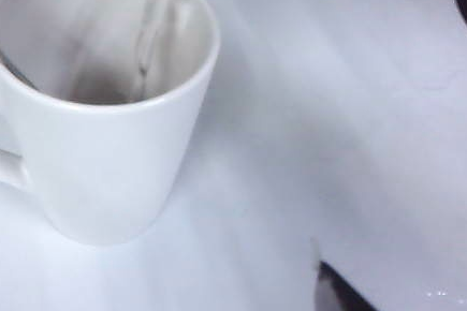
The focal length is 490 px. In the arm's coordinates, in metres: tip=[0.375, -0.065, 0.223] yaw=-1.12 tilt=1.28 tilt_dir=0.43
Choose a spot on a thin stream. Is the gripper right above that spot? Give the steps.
Thin stream: pixel (156, 26)
Spot straight below the gripper: below the picture
Gap right in the picture ≈ 0.003 m
Gap up in the picture ≈ 0.132 m
Picture right, in the arm's axes = (cos(yaw), sin(yaw)) = (cos(-1.12), sin(-1.12)) = (0.436, -0.900)
Picture up, in the arm's axes = (-sin(yaw), cos(yaw)) = (0.900, 0.436)
Move = gap right · picture right + gap up · picture up = 0.003 · (0.436, -0.900) + 0.132 · (0.900, 0.436) = (0.120, 0.055) m
Goal = tip + move = (0.375, -0.065) + (0.120, 0.055) = (0.495, -0.010) m
Distance to move = √(0.120² + 0.055²) = 0.132 m
Lined up (within 0.02 m)? 0.132 ≥ 0.02, so no
